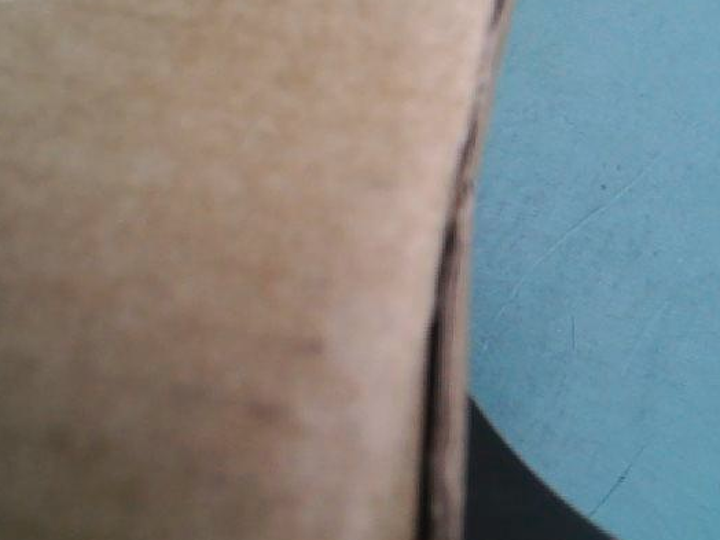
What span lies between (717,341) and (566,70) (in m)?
0.12

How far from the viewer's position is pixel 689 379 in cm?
24.9

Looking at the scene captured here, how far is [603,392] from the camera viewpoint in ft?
0.82

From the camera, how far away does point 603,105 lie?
25.5cm

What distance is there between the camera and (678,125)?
254mm

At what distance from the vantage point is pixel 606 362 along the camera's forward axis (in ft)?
0.82

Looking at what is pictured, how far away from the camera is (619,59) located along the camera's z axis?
0.840 ft

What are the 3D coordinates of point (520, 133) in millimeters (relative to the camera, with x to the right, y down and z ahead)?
(61, -52, 255)

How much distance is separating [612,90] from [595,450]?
13.5 cm

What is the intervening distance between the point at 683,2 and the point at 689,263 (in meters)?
0.10

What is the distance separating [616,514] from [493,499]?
19.5 cm

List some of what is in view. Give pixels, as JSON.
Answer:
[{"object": "board", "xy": [199, 268]}]

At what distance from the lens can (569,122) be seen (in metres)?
0.26

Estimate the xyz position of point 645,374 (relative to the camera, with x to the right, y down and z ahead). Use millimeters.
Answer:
(104, 38, 249)

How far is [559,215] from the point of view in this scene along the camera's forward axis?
0.831ft
